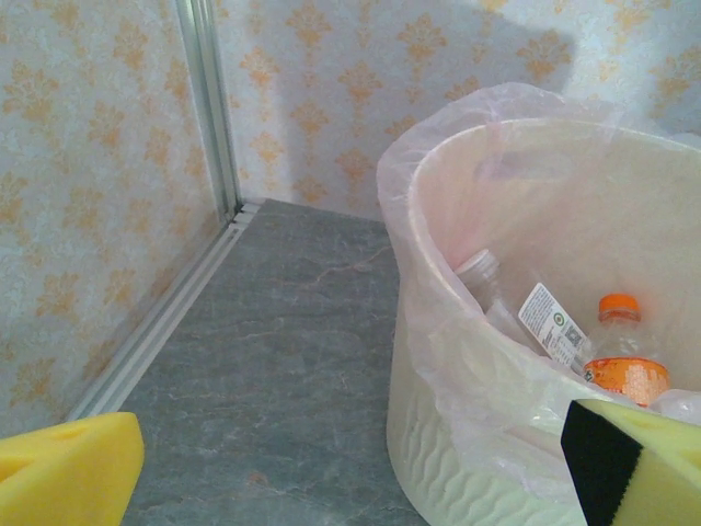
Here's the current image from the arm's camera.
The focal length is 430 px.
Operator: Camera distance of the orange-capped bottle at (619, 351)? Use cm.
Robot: 35.8 cm.
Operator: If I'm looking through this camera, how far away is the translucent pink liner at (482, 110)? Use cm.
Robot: 32.4 cm.
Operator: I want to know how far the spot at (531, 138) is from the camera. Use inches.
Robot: 13.5 in.
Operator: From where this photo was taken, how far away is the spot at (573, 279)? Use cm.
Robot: 41.2 cm.
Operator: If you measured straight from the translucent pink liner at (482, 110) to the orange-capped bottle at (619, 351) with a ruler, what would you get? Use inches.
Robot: 9.1 in.
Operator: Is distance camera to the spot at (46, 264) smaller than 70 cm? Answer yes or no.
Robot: Yes.
